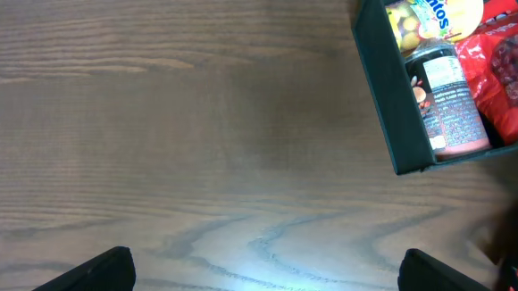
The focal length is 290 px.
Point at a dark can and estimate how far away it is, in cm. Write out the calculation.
Position in the image: (446, 106)
Edge pixels: (427, 45), (464, 154)
Size in pixels = √((464 - 427)² + (154 - 45)²) = 115 px
True size ≈ 10.2 cm
Depth = focal length · true size / size in pixels = 290 · 10.2 / 115 = 25.7 cm
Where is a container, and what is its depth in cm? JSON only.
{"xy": [413, 157], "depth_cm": 27.0}
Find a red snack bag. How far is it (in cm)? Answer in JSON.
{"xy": [503, 56], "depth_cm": 27.7}
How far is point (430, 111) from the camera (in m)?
0.256
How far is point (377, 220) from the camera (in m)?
0.311
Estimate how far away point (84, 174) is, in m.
0.345
